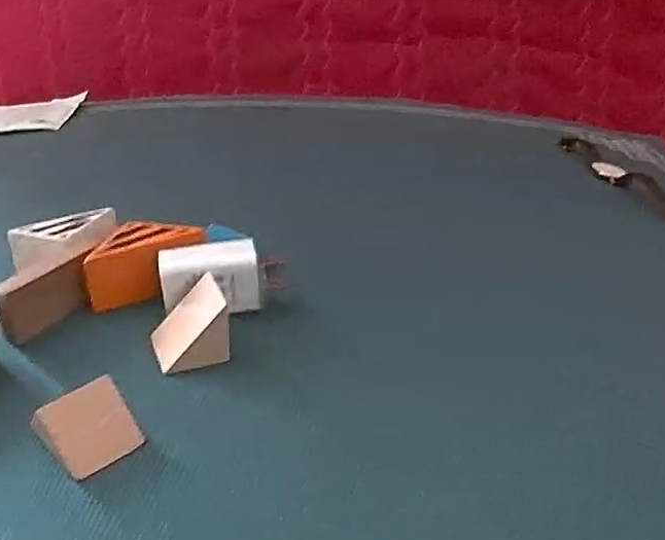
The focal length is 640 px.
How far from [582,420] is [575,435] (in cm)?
1.0

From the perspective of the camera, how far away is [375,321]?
28.6cm

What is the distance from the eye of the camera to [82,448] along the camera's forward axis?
7.78 inches

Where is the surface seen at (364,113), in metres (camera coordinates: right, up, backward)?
(0.034, 0.152, -0.607)

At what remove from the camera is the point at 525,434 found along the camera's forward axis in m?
0.223

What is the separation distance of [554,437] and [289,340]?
0.116 m

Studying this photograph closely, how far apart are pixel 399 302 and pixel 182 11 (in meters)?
0.507

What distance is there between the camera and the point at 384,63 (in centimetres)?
66.1

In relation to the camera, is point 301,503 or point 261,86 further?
point 261,86

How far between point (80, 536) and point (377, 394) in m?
0.121

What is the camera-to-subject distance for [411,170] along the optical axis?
47.2 centimetres

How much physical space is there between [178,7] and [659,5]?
0.518 meters

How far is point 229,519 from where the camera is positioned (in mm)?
182

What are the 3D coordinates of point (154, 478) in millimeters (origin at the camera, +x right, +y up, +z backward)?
(-58, -68, -196)

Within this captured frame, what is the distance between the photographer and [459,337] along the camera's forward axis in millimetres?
277

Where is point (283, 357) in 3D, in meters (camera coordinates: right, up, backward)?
(-0.020, -0.036, -0.259)

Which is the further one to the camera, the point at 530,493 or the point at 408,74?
the point at 408,74

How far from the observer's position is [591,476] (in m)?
0.205

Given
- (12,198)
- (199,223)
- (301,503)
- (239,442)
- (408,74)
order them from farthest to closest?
(408,74) > (12,198) > (199,223) > (239,442) > (301,503)

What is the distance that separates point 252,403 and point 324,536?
0.068 meters

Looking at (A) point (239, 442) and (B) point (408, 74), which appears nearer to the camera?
(A) point (239, 442)

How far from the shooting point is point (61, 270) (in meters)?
0.273

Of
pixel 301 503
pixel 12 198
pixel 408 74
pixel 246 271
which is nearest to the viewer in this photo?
pixel 301 503
